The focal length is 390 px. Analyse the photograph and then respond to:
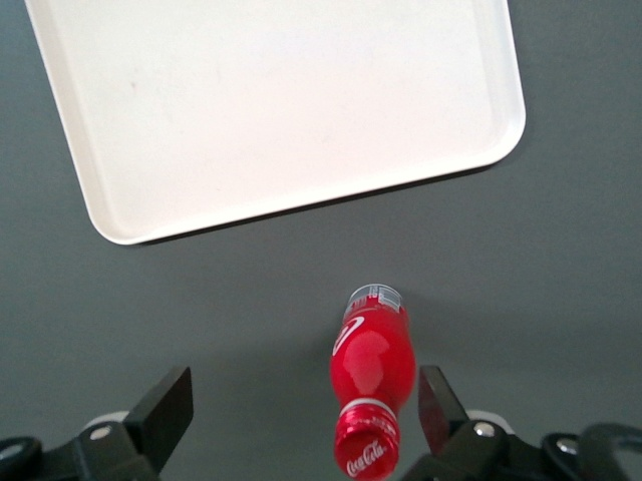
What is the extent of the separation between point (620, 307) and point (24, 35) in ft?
1.851

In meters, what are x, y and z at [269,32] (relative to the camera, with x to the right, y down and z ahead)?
(-0.047, -0.172, 0.316)

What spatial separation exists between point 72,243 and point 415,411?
14.11 inches

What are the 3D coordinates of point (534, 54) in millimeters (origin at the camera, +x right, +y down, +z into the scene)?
(160, -143, 293)

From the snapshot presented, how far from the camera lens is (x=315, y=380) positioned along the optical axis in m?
0.355

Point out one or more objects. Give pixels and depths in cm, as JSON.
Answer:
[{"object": "bottle", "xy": [371, 373], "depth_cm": 20.0}]

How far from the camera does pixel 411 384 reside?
221mm

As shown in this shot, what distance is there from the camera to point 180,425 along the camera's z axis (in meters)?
0.132

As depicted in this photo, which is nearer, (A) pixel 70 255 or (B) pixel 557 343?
(B) pixel 557 343

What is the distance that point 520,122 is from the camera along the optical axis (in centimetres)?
29.8

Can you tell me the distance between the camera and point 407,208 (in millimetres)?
322

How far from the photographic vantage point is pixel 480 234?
1.041ft

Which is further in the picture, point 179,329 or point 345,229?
point 179,329

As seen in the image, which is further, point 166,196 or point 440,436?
point 166,196

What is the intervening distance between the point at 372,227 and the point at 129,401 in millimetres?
298

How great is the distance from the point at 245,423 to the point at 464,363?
21.4 cm

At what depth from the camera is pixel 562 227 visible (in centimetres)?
30.8

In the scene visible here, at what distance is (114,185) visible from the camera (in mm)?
353
